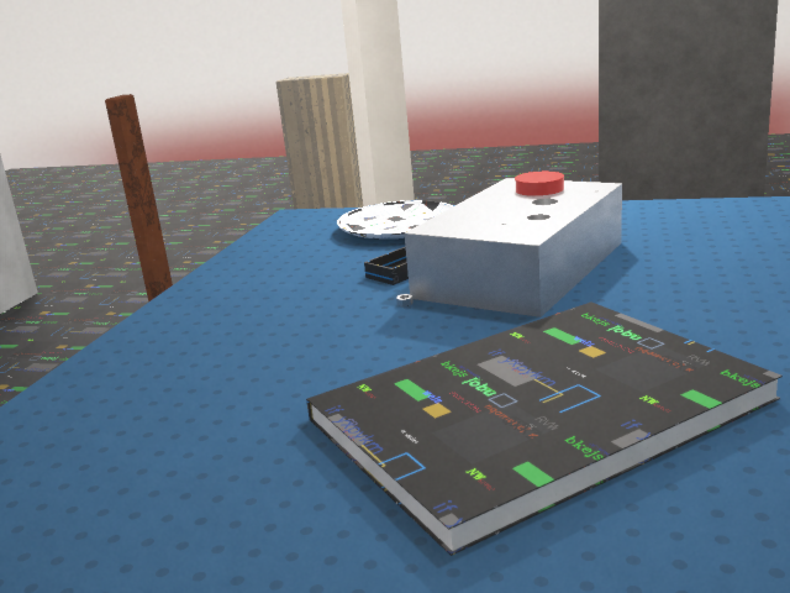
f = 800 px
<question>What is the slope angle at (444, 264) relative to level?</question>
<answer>around 90 deg</answer>
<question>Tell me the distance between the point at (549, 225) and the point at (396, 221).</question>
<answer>around 12.0 inches</answer>
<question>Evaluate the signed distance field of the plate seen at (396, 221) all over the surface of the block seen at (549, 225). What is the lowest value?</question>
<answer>around 2.5 inches</answer>
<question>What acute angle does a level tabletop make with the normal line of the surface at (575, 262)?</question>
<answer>around 0 deg</answer>
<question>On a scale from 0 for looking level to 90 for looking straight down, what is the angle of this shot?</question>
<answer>around 21 deg</answer>
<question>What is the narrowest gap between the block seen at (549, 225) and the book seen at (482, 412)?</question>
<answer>around 1.2 inches</answer>
